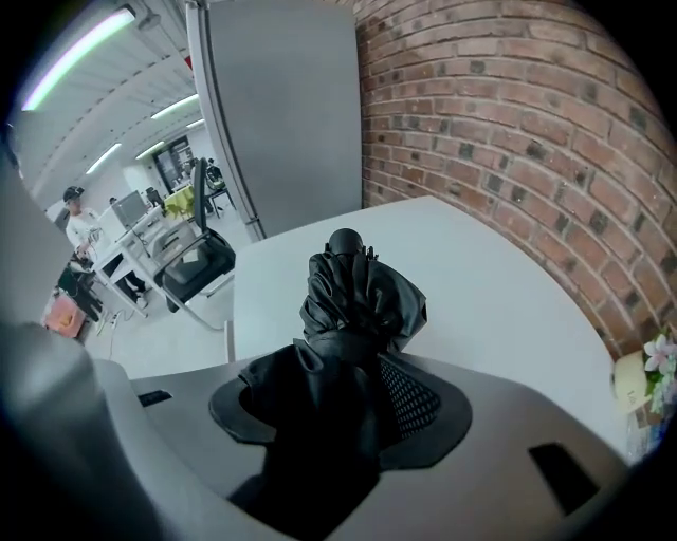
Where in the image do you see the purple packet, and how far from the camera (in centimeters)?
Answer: purple packet not visible
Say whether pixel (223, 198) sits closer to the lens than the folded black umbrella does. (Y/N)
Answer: N
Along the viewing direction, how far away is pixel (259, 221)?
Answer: 59.3 cm
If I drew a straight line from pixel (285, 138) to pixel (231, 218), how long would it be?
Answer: 243.3 cm
